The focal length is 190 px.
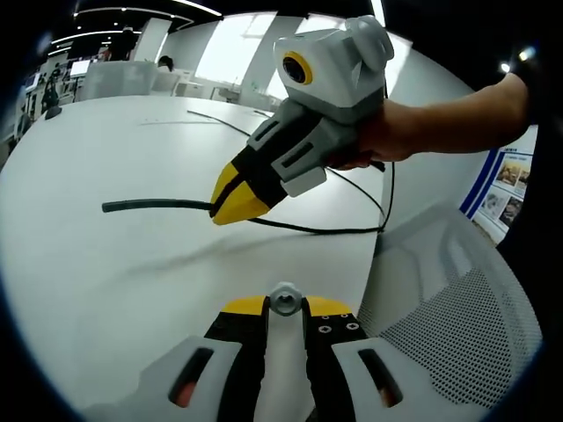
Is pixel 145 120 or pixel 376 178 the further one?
pixel 376 178

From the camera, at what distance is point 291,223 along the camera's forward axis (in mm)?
258

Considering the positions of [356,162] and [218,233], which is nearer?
[356,162]

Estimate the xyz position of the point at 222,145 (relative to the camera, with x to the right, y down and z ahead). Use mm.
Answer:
(-146, -157, 395)

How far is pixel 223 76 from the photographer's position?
3.04 metres

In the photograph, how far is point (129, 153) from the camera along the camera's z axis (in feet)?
0.72

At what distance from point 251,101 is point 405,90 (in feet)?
6.64

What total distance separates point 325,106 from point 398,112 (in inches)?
2.93

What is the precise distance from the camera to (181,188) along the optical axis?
0.22 meters

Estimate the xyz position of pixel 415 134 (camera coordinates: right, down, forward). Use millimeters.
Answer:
(120, -73, 128)

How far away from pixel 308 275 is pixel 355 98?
0.562ft

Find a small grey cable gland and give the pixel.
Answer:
[283,298]

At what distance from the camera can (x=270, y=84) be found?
2.67 metres

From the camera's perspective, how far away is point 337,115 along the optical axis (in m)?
0.11

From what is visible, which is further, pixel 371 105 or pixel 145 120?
pixel 145 120

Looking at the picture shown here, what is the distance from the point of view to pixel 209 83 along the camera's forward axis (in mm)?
3225

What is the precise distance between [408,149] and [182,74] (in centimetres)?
393.8

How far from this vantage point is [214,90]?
275.2cm
